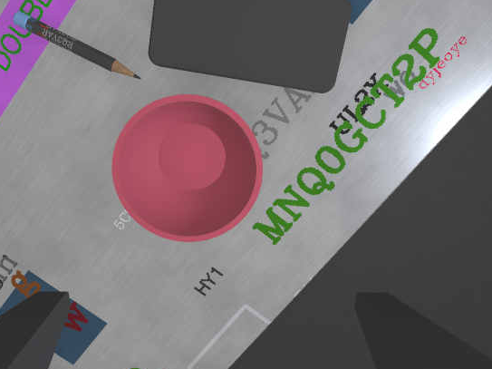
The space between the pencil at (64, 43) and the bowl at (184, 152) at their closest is 32 mm.
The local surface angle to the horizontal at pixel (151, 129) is 60°.
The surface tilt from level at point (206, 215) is 69°.
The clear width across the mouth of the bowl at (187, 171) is 95 mm.
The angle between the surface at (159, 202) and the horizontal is 64°.
